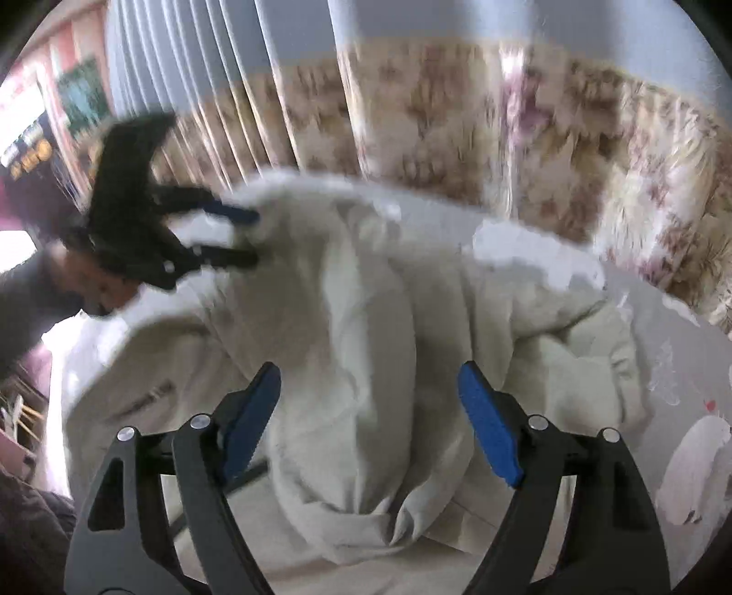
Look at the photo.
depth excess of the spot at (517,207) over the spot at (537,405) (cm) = 21.1
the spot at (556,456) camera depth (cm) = 5.2
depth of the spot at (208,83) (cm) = 55.1
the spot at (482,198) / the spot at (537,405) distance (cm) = 40.4
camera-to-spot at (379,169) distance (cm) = 44.5
